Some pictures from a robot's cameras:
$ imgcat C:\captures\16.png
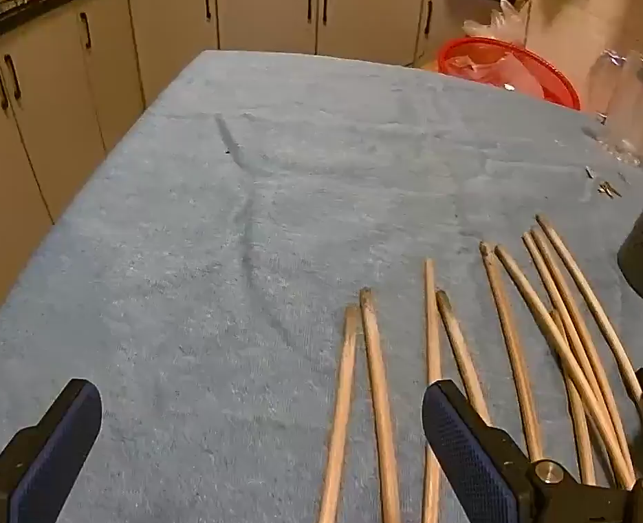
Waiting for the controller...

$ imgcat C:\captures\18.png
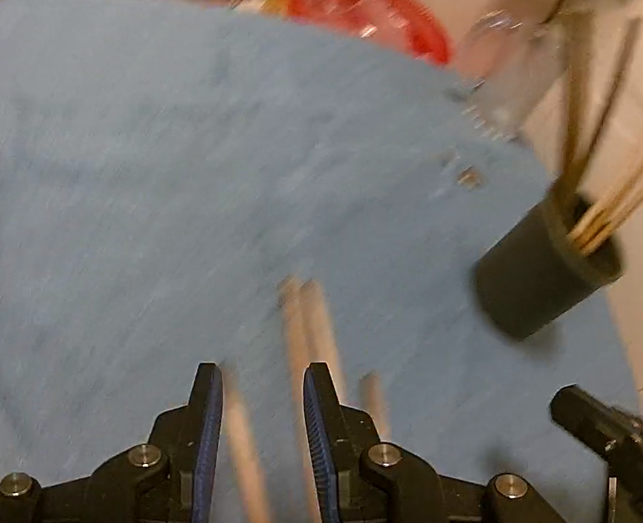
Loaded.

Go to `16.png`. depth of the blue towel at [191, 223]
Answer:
28.4 cm
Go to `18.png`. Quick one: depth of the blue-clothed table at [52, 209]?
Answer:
21.5 cm
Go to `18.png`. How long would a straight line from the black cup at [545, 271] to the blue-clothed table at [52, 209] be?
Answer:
31.1 cm
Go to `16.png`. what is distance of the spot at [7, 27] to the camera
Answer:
70.8 cm
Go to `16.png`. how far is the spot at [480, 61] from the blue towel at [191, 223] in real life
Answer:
90.3 cm
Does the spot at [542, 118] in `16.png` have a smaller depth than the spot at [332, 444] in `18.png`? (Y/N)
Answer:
N
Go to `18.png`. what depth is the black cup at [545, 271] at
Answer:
24.8 cm
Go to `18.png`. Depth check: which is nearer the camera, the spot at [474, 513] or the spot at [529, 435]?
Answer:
The spot at [474, 513]
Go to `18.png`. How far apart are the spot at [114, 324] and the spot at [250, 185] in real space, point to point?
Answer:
13.4 cm
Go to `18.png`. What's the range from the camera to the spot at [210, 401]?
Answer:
10.2 cm
